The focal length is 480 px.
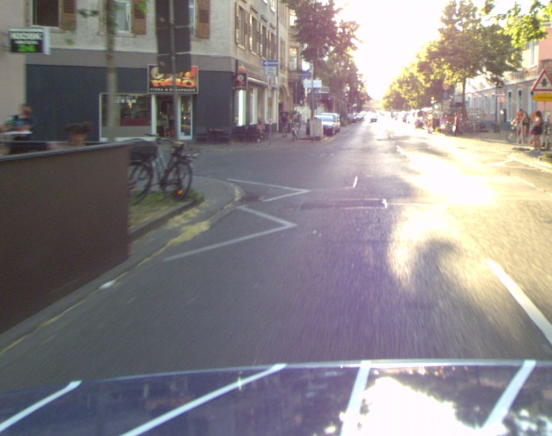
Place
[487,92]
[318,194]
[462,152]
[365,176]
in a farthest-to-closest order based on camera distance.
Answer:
[487,92]
[462,152]
[365,176]
[318,194]

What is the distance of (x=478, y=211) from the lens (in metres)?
8.00

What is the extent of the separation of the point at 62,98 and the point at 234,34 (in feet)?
26.7

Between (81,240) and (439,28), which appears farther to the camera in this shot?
(439,28)

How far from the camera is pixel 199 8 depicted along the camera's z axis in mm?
22814

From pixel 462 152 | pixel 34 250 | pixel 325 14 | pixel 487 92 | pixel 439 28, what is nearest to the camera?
pixel 34 250

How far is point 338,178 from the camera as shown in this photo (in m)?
12.5

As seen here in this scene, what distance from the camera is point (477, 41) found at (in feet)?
109

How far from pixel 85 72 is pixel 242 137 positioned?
26.2 feet

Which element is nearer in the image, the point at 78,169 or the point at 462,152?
the point at 78,169

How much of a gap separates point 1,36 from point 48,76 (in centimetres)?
1355

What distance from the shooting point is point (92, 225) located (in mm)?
5052

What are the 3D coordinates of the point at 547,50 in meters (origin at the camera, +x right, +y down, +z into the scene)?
(19.64, -11.77, 30.73)

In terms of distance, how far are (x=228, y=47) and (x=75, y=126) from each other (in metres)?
7.57

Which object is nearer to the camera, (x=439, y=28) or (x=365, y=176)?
(x=365, y=176)

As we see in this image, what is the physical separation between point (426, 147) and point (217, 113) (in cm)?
1024

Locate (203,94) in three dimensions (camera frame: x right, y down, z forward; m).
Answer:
(-3.34, -5.97, 23.75)

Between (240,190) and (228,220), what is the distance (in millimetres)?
2928

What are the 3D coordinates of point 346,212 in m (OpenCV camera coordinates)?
(1.24, -0.08, 8.33)

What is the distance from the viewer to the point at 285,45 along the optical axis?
1528 inches

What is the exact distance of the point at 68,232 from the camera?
472cm

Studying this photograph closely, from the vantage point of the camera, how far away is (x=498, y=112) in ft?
142

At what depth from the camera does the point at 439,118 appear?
135ft
